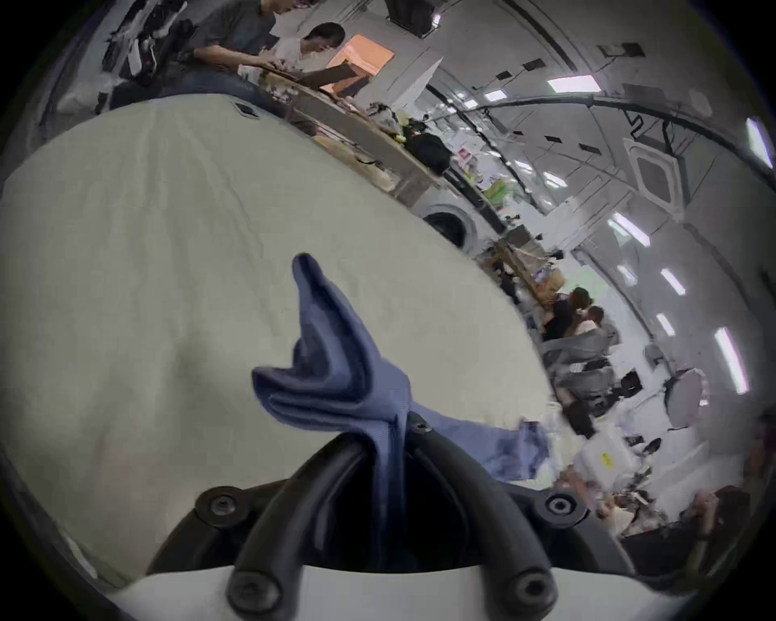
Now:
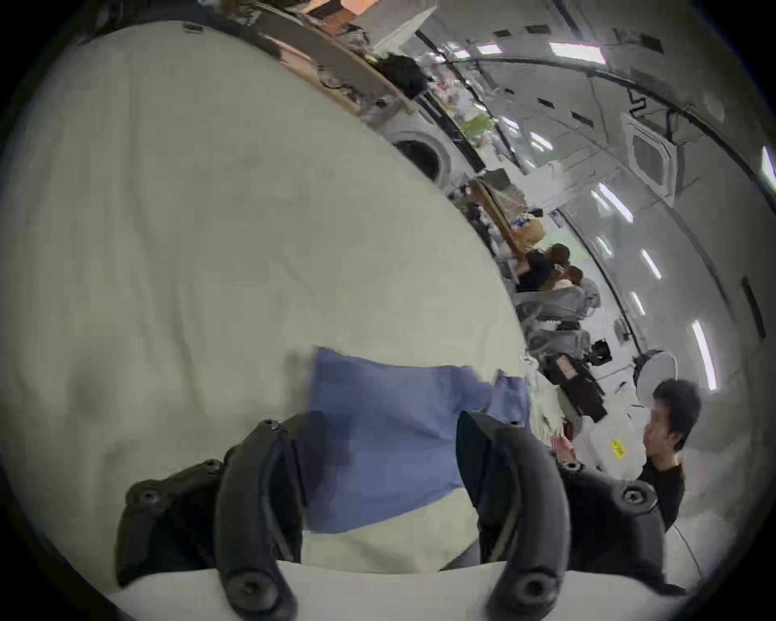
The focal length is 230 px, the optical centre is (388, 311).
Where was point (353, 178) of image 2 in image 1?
[407, 278]
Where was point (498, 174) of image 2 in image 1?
[519, 231]
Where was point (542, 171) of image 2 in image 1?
[559, 210]
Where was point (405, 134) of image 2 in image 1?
[433, 208]
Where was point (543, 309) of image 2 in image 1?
[567, 354]
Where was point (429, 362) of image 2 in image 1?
[468, 412]
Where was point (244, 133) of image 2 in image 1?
[335, 253]
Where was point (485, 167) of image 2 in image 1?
[507, 228]
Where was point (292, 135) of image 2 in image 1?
[362, 247]
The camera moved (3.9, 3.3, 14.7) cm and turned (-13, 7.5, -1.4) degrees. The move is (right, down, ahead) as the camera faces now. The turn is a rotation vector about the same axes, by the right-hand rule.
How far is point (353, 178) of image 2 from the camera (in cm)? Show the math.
In image 1: (407, 278)
Lens distortion: too large to triangulate
Depth ≈ 33.5 cm
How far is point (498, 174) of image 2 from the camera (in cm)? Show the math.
In image 1: (519, 231)
Lens distortion: too large to triangulate
Depth ≈ 144.9 cm
